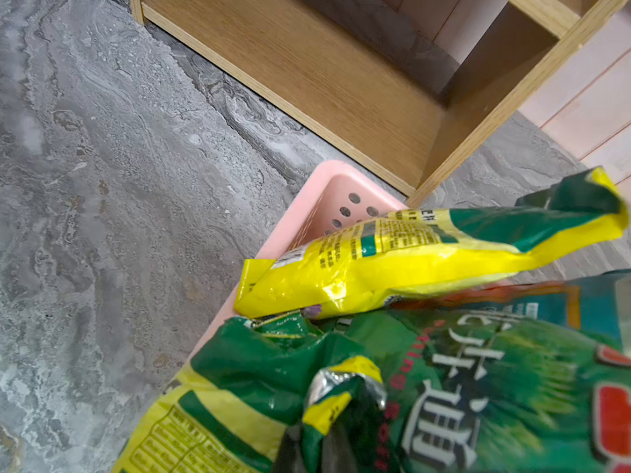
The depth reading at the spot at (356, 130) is 0.309 meters.
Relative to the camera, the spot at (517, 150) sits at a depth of 0.406 meters.
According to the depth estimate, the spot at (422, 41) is 0.458 meters from the camera.
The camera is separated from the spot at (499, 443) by 0.067 meters.
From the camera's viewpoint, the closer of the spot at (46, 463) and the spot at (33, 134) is the spot at (46, 463).
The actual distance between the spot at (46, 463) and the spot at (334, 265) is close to 0.186 meters.
